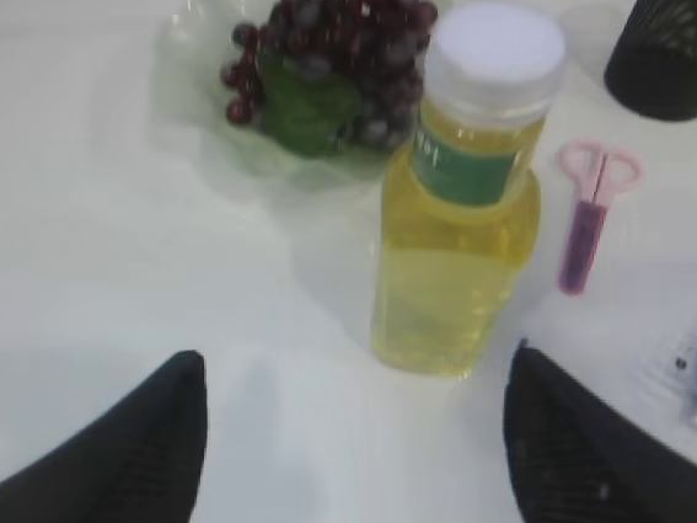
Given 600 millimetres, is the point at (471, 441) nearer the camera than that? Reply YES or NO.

YES

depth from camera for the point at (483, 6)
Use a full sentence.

In this image, the depth of the point at (483, 6) is roughly 183 millimetres.

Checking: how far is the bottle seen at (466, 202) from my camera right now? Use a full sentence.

The bottle seen at (466, 202) appears at a camera distance of 209 millimetres.

